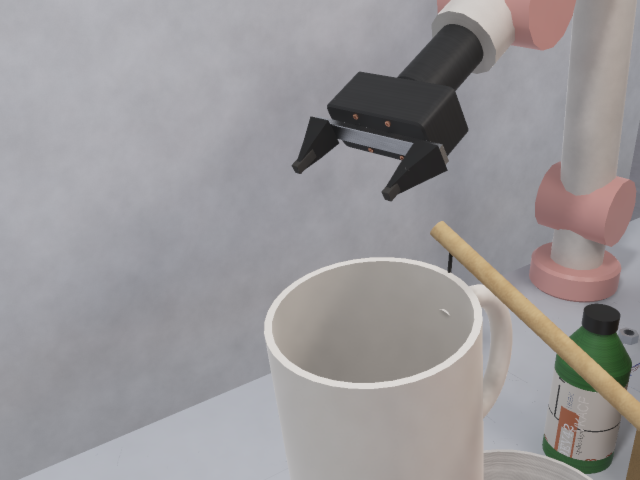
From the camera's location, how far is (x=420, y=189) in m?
1.173

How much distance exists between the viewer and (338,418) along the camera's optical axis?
0.953ft

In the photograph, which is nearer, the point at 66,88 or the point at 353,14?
the point at 66,88

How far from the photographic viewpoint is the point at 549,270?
100.9 cm

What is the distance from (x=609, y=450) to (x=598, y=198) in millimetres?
336

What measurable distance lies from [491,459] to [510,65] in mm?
703

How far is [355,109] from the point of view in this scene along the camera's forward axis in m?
0.642

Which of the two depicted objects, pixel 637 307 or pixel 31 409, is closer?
pixel 31 409

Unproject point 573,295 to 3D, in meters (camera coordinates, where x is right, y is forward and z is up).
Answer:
(0.310, 1.000, -0.068)

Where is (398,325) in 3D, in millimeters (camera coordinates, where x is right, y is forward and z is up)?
(35, 364, -38)

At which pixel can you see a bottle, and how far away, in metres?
(578, 405), 0.702 metres

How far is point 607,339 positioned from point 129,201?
50.7 centimetres

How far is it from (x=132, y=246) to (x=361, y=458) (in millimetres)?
655

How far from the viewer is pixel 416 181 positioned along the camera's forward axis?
1.971 feet

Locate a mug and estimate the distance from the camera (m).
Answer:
[384,343], 0.371 m

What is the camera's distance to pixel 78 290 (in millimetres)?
887

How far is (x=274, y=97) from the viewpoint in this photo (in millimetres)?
958

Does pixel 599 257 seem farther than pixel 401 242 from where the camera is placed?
No

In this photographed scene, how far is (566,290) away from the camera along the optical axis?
100.0 cm
